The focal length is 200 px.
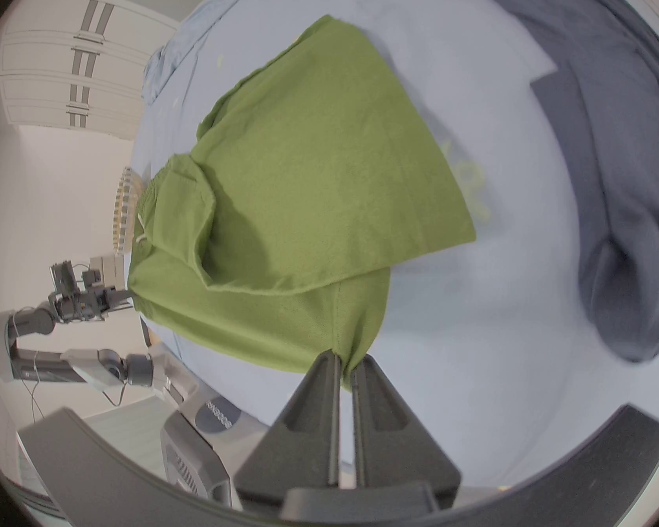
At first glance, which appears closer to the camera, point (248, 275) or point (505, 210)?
point (505, 210)

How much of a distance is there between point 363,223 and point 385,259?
0.03 meters

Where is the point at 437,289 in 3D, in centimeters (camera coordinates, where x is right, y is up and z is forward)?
(6.2, -1.6, 10.7)

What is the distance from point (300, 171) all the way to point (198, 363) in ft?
1.13

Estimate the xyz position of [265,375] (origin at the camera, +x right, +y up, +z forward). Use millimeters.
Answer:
(-67, -116, 194)

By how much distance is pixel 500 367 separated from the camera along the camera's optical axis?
88 mm

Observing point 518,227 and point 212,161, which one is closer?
point 518,227

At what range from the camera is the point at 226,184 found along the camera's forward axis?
186 mm

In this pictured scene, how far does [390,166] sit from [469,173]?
0.05 meters

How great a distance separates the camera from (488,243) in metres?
0.09

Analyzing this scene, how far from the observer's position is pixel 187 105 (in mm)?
300

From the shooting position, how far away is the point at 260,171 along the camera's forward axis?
0.530 feet

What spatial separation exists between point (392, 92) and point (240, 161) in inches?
5.74

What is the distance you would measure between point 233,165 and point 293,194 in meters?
0.09

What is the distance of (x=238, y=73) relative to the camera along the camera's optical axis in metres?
0.20

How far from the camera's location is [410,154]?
4.02 inches

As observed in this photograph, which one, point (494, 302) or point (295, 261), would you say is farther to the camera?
point (295, 261)

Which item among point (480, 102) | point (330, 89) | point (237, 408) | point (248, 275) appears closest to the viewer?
point (480, 102)

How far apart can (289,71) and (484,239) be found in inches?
7.91

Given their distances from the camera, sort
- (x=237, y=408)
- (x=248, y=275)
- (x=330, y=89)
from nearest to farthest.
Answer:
(x=330, y=89)
(x=248, y=275)
(x=237, y=408)

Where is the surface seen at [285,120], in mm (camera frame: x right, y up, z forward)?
(-38, 118, 145)

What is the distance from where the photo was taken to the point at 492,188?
0.09 metres

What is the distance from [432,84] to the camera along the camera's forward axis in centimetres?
9.4
